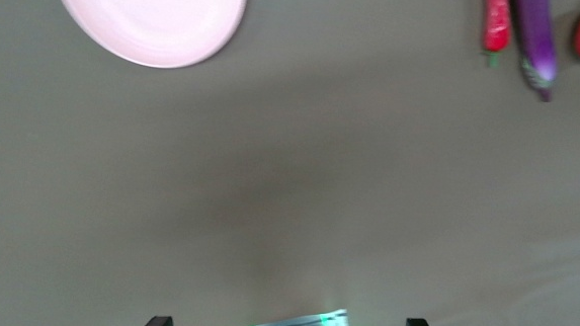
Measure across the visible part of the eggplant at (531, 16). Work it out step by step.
Actual size ≈ 3.8 cm
Edge pixels: (517, 17), (549, 15)
Apparent size = √((549 − 517)² + (17 − 15)²) = 32 px
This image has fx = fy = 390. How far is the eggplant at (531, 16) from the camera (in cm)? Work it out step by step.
Depth = focal length × actual size ÷ apparent size = 390 × 3.8 ÷ 32 = 46.3 cm
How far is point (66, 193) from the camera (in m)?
0.541
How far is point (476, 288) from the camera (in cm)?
70.4
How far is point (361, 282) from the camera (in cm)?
66.7
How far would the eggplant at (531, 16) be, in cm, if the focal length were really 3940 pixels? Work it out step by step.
Depth = focal length × actual size ÷ apparent size = 3940 × 3.8 ÷ 32 = 467.9 cm
